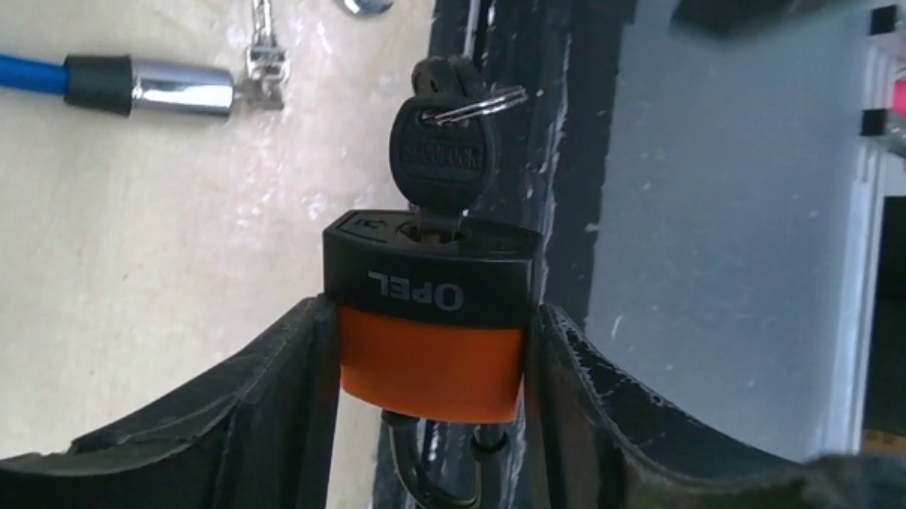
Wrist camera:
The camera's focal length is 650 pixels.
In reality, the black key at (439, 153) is 21 mm wide.
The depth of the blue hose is 226 mm.
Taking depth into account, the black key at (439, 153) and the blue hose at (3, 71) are 190 mm apart.
